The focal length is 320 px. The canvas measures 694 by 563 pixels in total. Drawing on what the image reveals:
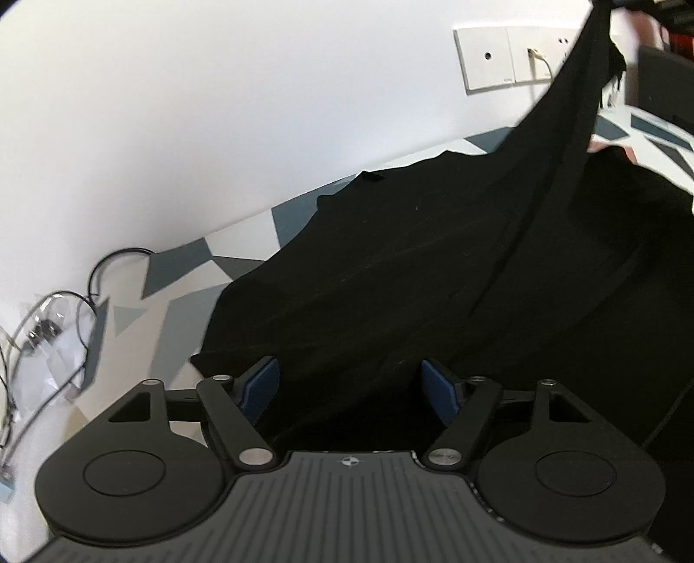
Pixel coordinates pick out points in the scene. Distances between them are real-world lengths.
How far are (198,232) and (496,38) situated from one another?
485 millimetres

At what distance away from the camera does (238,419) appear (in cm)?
7.4

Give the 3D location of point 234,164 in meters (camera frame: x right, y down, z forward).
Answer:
(-0.138, -0.144, 0.345)

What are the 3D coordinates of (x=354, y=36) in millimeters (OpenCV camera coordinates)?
(4, -280, 280)

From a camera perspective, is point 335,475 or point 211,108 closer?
point 335,475

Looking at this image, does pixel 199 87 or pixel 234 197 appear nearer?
pixel 199 87

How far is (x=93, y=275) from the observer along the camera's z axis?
1.180ft

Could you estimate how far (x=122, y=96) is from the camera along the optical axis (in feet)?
0.811

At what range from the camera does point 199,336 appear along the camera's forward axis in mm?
256

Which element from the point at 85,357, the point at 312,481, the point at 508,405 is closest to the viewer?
the point at 312,481

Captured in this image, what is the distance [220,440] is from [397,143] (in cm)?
39.2

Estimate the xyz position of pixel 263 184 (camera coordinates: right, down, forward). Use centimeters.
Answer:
(-10.7, -12.4, 36.9)

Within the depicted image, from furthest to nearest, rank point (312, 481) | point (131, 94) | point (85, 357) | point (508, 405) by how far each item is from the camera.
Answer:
point (85, 357), point (131, 94), point (508, 405), point (312, 481)

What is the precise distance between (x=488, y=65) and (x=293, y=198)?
1.066 ft

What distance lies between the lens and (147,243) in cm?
37.0

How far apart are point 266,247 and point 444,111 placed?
0.941ft

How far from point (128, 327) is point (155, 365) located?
94 millimetres

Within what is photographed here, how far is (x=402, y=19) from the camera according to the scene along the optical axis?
0.900 feet

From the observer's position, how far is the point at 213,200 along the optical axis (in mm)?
365

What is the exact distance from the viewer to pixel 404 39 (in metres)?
0.294

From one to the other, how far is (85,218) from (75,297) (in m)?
0.142

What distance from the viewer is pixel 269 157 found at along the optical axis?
0.352 meters

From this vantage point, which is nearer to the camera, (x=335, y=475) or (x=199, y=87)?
(x=335, y=475)
